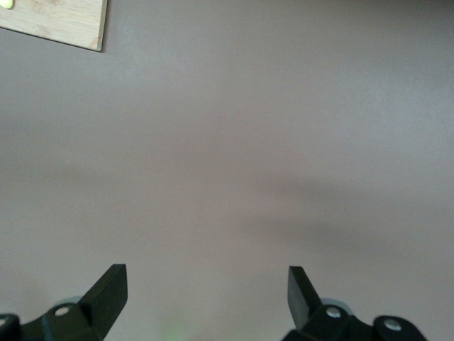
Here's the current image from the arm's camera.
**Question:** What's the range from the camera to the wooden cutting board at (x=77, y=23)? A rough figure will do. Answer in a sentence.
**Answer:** It's about 49 cm away.

